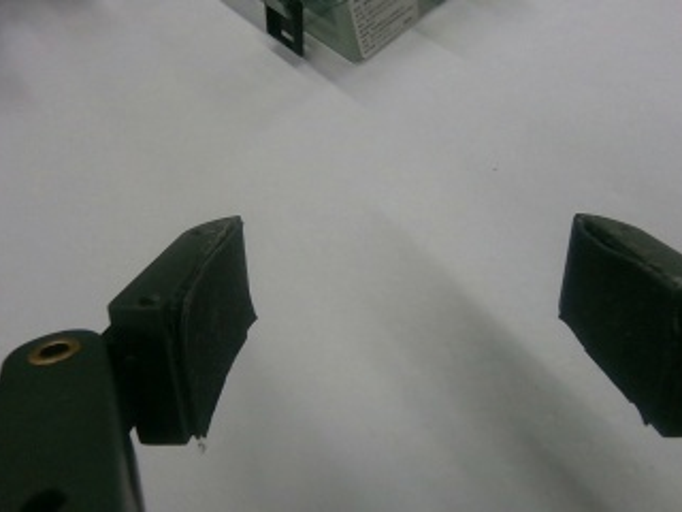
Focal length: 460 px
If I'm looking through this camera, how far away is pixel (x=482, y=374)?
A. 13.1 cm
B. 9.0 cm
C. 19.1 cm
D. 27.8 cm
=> A
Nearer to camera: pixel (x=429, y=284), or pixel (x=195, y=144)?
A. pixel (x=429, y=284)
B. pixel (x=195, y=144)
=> A
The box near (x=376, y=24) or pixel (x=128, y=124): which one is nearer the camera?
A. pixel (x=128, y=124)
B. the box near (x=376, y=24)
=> B
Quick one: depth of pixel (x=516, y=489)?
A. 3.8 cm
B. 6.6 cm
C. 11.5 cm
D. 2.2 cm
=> C
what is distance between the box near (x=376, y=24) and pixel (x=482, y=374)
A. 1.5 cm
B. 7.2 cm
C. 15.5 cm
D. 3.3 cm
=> C
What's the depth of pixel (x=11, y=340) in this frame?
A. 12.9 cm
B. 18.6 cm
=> B
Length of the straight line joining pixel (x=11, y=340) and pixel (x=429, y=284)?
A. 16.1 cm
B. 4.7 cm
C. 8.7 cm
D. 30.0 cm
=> A
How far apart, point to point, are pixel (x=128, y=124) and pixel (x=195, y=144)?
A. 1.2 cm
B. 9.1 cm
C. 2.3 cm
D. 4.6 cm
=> D
